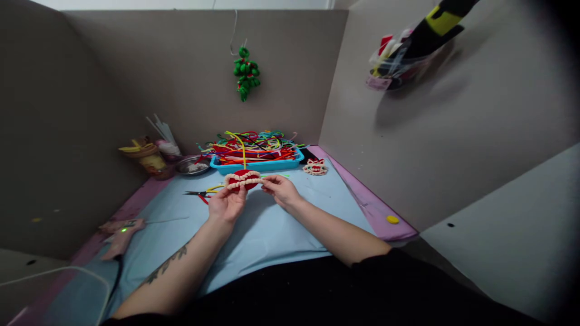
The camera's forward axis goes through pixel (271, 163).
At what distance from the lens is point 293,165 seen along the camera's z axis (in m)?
0.587

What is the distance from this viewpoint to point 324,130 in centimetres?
68.5

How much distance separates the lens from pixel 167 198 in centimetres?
45.8

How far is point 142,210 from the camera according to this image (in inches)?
16.48

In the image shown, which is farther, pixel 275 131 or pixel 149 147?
pixel 275 131

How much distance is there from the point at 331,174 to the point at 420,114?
0.333 metres

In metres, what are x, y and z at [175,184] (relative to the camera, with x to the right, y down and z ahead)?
(-0.357, 0.104, 0.530)

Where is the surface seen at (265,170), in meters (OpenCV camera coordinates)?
(-0.023, 0.039, 0.560)

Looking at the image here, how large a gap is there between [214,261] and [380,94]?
65.0 centimetres

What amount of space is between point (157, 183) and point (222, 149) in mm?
293

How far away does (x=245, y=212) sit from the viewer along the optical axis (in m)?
0.403

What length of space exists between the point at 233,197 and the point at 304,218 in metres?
0.184

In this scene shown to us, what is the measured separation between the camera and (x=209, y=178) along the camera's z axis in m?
0.561

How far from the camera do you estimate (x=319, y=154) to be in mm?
684

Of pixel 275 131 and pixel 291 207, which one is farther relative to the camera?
pixel 275 131

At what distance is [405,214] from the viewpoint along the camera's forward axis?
0.364 m

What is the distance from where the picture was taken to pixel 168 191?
0.495 metres

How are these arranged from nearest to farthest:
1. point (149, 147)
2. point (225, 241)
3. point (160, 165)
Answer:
1. point (225, 241)
2. point (149, 147)
3. point (160, 165)

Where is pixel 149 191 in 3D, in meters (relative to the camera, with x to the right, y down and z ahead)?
(-0.421, 0.132, 0.493)

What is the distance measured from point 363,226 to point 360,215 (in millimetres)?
37

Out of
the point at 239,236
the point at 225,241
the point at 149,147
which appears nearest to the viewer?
the point at 225,241

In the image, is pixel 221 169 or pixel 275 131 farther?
pixel 275 131

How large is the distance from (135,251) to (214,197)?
0.754ft
